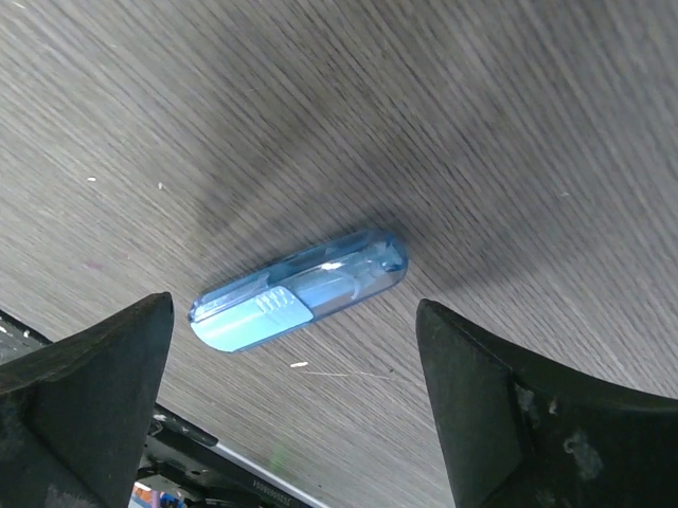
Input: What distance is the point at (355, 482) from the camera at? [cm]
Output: 27.8 centimeters.
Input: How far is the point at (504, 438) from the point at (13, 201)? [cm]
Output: 16.7 centimeters.
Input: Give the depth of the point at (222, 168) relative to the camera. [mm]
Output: 134 millimeters.
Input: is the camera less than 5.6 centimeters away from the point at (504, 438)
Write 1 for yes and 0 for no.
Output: 0
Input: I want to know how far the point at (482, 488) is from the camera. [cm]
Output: 9.7 centimeters.
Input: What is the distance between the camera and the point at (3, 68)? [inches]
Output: 4.6 inches.
